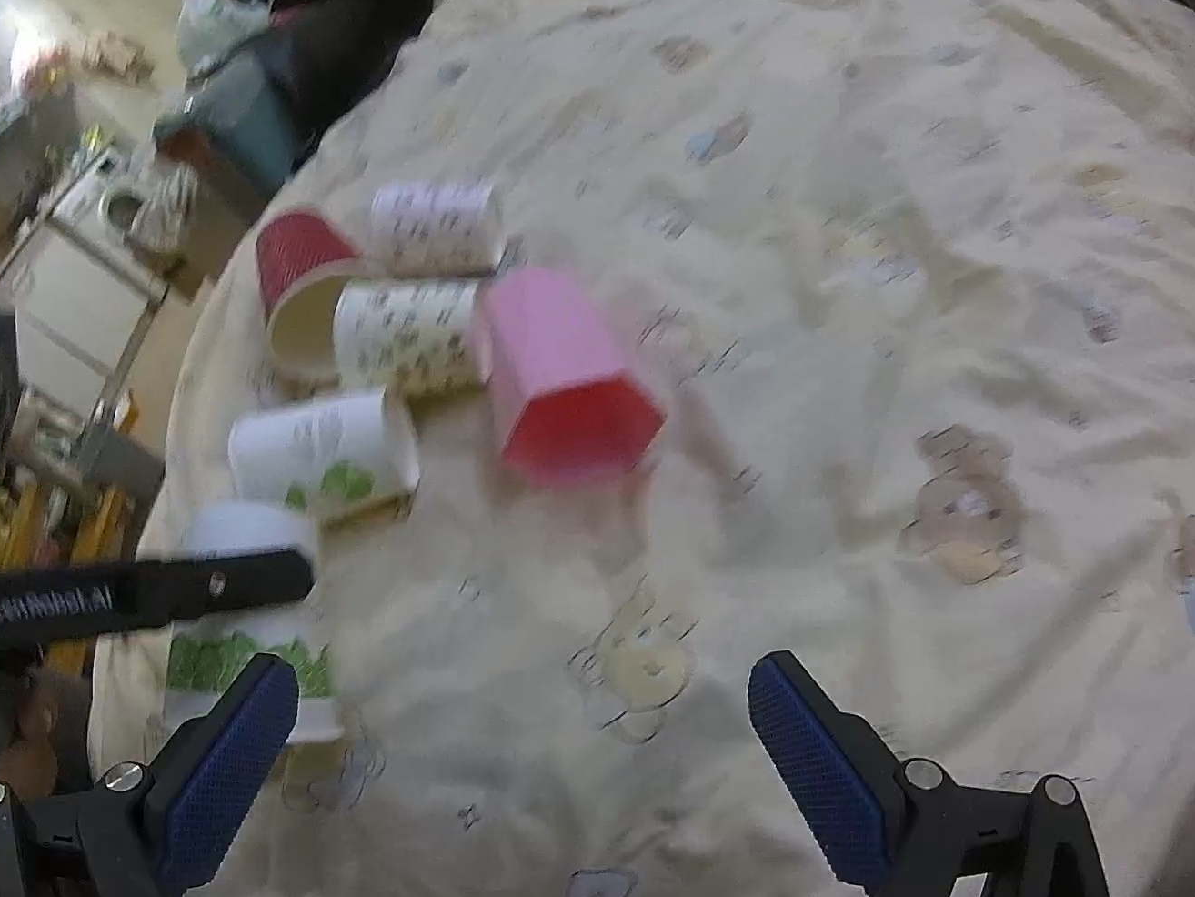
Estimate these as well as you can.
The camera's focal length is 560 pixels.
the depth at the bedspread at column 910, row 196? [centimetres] Maybe 22.1 centimetres.
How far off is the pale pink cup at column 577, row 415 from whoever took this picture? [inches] Estimated at 8.3 inches.
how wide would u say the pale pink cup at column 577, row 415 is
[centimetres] Close to 5.8 centimetres.
